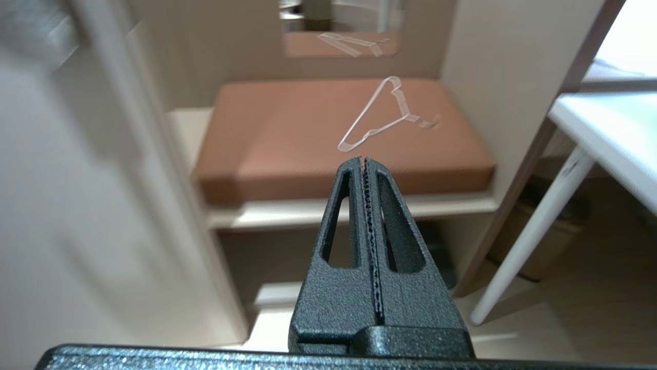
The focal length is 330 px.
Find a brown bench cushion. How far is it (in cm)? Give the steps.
Location: (288, 133)
Endpoints: (200, 146), (474, 130)
Size in the image = sqrt((474 - 200)^2 + (146 - 130)^2) = 274 px
Physical size: about 66.6 cm
Distance from the camera = focal length * physical size / size in the image = 330 * 66.6 / 274 = 80.2 cm
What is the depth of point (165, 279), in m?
0.677
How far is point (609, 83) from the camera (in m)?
0.531
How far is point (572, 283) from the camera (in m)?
1.070
